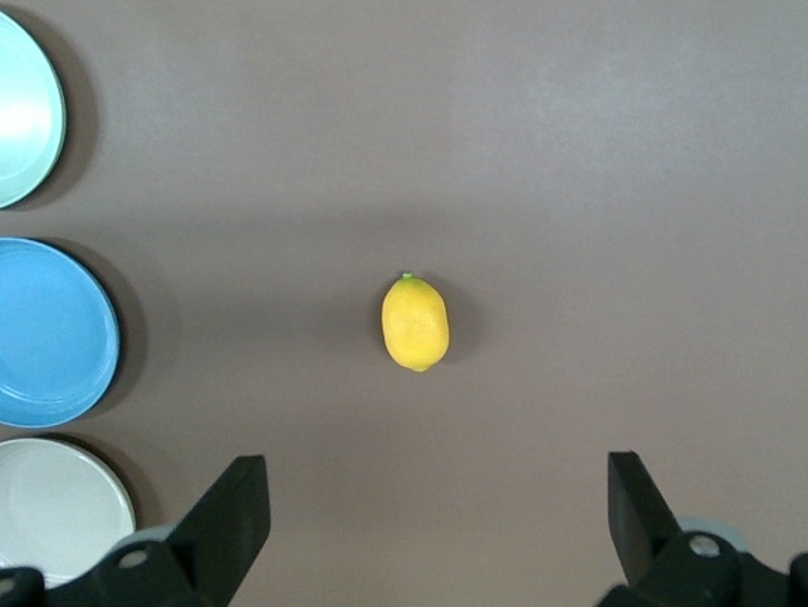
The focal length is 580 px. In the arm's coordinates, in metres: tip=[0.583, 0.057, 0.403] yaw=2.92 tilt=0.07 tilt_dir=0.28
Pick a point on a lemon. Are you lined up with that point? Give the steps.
Lemon: at (412, 309)
Where the gripper would land: (489, 249)
Offset right in the image ≈ -0.068 m
Offset up in the image ≈ -0.046 m
Image right, in the arm's axes = (cos(yaw), sin(yaw)) = (cos(2.92), sin(2.92)) = (-0.976, 0.220)
Image up, in the arm's axes = (-sin(yaw), cos(yaw)) = (-0.220, -0.976)
Move = offset right * image right + offset up * image up = -0.068 * (-0.976, 0.220) + (-0.046) * (-0.220, -0.976) = (0.076, 0.030) m
Target = tip + move = (0.583, 0.057) + (0.076, 0.030) = (0.659, 0.087) m
Length of the move = sqrt(0.076^2 + 0.030^2) = 0.082 m
Lined up (within 0.02 m)? 0.082 >= 0.02, so no
